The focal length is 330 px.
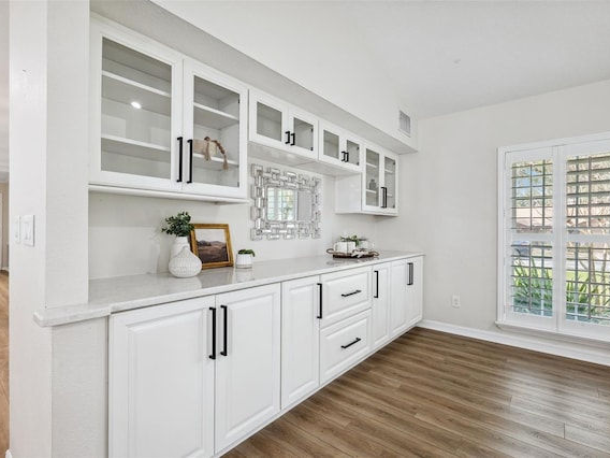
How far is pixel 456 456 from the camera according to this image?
67.8 inches

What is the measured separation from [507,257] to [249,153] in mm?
2733

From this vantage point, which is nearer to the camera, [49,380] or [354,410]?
[49,380]

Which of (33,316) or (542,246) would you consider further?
(542,246)

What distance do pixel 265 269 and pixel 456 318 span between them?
253 cm

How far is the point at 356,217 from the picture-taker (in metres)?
3.85

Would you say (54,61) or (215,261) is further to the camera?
(215,261)

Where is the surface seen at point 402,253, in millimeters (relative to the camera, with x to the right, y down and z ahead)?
(1090, 271, 3730)

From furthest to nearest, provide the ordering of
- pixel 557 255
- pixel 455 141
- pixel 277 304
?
pixel 455 141
pixel 557 255
pixel 277 304

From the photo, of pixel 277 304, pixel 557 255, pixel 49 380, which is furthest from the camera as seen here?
pixel 557 255

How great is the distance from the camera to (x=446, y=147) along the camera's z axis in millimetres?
3743

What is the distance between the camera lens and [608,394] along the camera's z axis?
7.92ft

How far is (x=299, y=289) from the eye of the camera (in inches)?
81.0

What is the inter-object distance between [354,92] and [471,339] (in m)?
2.76

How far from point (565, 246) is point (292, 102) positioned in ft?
9.01

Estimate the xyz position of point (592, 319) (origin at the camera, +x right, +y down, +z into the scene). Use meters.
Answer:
(2.51, 0.79, 2.95)

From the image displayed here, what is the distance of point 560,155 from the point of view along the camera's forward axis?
121 inches

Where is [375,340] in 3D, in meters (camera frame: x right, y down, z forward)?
(0.62, 0.98, 2.92)

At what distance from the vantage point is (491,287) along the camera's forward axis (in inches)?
136

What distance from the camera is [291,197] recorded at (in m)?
2.94

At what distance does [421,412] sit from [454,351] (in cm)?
127

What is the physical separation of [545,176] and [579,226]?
52 cm

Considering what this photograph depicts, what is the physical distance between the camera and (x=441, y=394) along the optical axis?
92.3 inches
